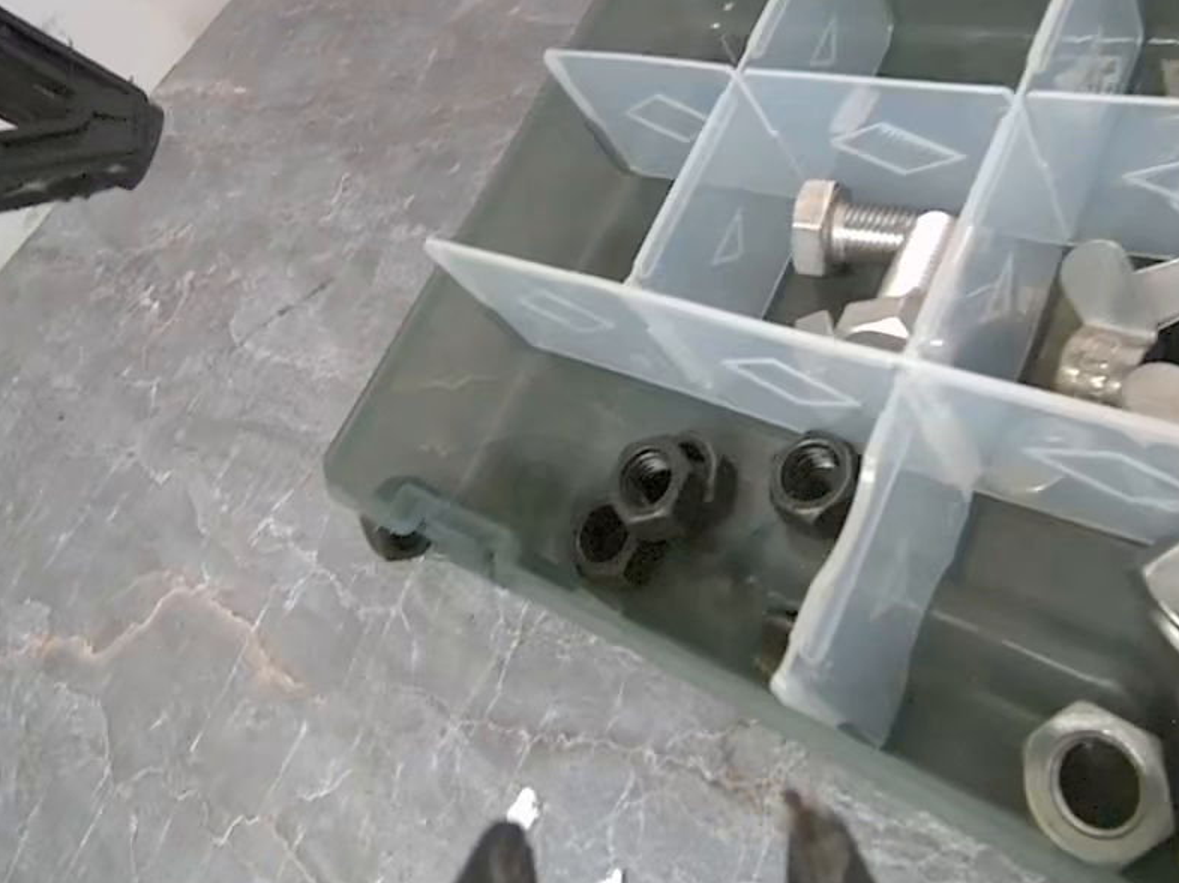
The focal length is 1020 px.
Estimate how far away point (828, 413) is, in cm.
23.0
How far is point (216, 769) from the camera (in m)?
0.30
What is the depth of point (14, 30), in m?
0.22
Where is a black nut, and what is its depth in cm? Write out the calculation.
Location: (672, 487)
Edges: (610, 498), (734, 475)
Size in the image = √((734 - 610)² + (498 - 475)²) = 126 px
True size ≈ 3.2 cm
Distance = focal length · true size / size in the image = 1020 · 3.2 / 126 = 25.9 cm
